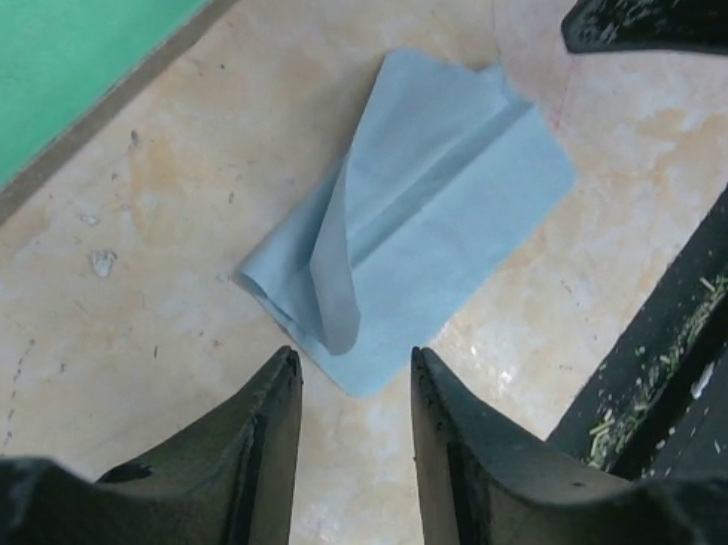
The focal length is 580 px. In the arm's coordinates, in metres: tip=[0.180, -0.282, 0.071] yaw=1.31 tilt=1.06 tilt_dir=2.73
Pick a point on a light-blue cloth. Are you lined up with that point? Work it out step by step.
Light-blue cloth: at (453, 171)
Going straight down, the gripper lands at: (317, 369)
Offset right in the picture ~ 0.053 m
Offset up in the picture ~ 0.077 m
Picture right, in the arm's axes = (cos(yaw), sin(yaw)) = (cos(1.31), sin(1.31)) = (0.258, 0.966)
Picture up, in the arm's axes = (-sin(yaw), cos(yaw)) = (-0.966, 0.258)
Move = offset right * picture right + offset up * picture up = 0.053 * (0.258, 0.966) + 0.077 * (-0.966, 0.258) = (-0.061, 0.071) m
New position = tip + move = (0.180, -0.282) + (-0.061, 0.071) = (0.119, -0.211) m
Length of the move = sqrt((-0.061)**2 + 0.071**2) = 0.094 m
Lined up (within 0.02 m)? 0.094 >= 0.02, so no
